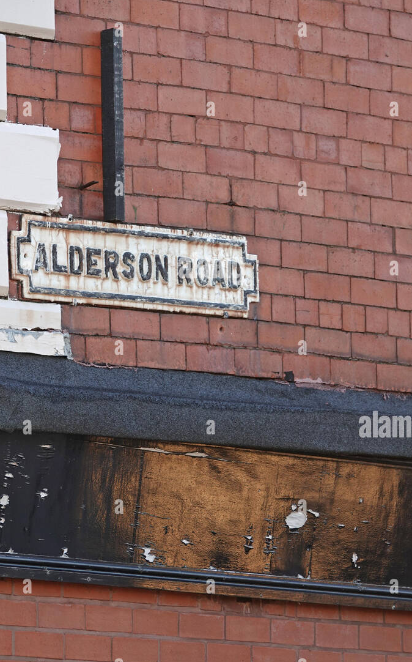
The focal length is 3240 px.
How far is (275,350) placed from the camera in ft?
63.8

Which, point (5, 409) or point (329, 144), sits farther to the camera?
point (329, 144)

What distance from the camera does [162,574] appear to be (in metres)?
18.1

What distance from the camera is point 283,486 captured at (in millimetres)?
18838

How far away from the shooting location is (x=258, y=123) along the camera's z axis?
19831 millimetres

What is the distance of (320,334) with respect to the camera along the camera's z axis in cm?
1983

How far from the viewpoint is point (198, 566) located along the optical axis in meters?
18.4

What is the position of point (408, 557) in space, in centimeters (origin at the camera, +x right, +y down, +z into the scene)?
(123, 137, 1972)

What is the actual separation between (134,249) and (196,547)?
5.70ft

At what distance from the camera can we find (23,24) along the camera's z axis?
1828 cm

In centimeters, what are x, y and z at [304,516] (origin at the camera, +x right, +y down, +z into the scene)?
(57, 108, 1896)

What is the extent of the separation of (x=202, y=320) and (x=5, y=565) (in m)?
2.52

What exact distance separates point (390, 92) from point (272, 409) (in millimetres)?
3094

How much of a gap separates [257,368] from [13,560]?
2.66 meters

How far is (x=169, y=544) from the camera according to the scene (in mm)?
18170

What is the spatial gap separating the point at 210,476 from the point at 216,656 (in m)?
1.02

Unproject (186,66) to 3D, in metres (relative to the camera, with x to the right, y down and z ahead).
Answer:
(-0.12, -1.59, 19.44)

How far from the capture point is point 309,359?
19.7 meters

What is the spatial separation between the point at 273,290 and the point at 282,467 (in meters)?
1.29

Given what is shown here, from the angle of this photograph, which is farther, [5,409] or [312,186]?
[312,186]
